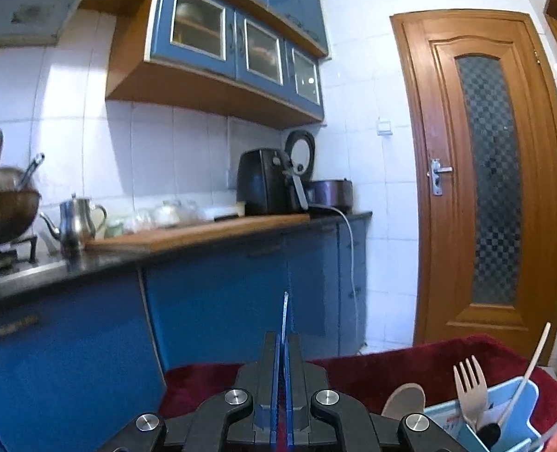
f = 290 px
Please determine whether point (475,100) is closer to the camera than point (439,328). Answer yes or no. yes
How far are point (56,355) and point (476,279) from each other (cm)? 159.0 cm
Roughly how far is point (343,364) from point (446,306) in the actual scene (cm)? 114.7 cm
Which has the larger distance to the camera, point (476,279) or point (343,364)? point (476,279)
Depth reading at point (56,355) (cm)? 31.4 cm
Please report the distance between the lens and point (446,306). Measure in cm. 124.4 cm
